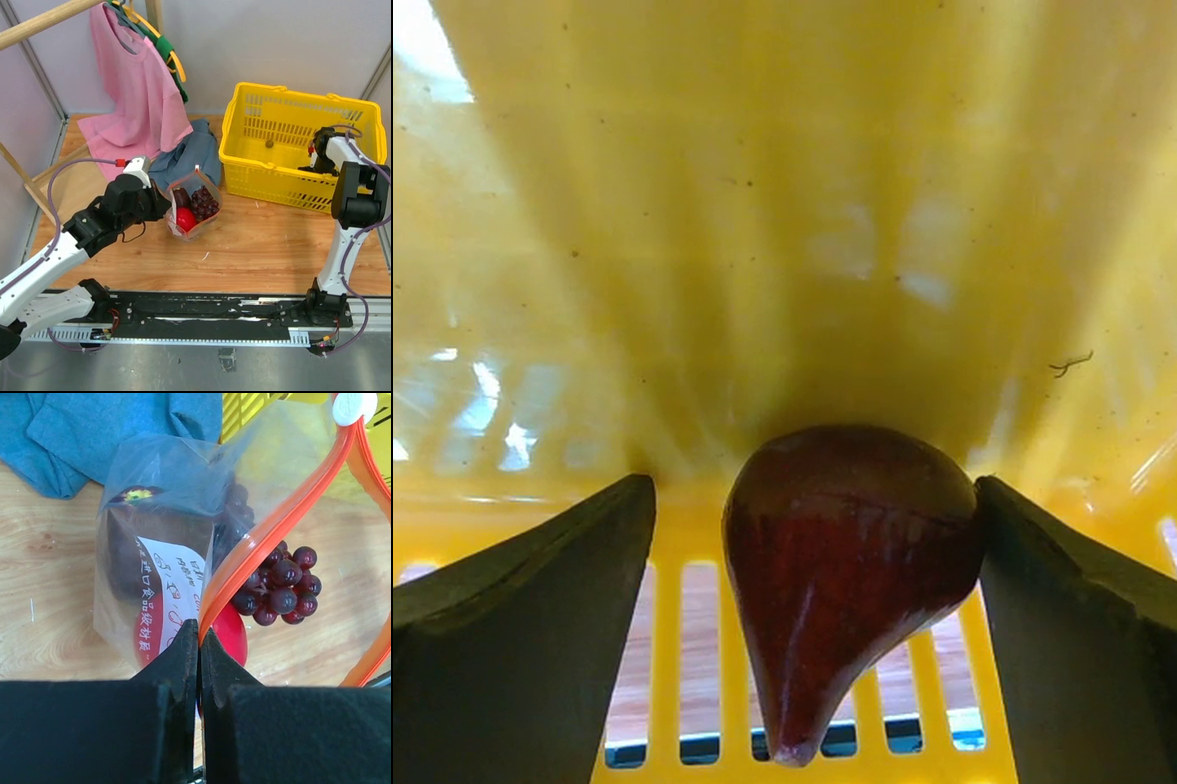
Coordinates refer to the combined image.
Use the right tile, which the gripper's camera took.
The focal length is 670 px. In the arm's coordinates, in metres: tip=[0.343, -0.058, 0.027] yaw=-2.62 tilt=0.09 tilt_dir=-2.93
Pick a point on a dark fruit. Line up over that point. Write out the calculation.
Dark fruit: at (844, 566)
Spot straight below the gripper: (809, 475)
Gap right in the image ≈ 0.005 m
Gap up in the image ≈ 0.023 m (as if seen from straight overhead; perspective puts the point's pixel below the landing spot)
Image right, in the arm's axes = (cos(yaw), sin(yaw)) = (cos(-2.62), sin(-2.62)) = (-0.867, -0.498)
Image up, in the arm's axes = (-sin(yaw), cos(yaw)) = (0.498, -0.867)
Move = gap right × image right + gap up × image up = 0.005 × (-0.867, -0.498) + 0.023 × (0.498, -0.867) = (0.007, -0.022) m
Goal = tip + move = (0.343, -0.058) + (0.007, -0.022) = (0.350, -0.080) m
Distance to move = √(0.007² + (-0.022)²) = 0.023 m
Lined up before the move (within 0.02 m)? 0.023 ≥ 0.02, so no
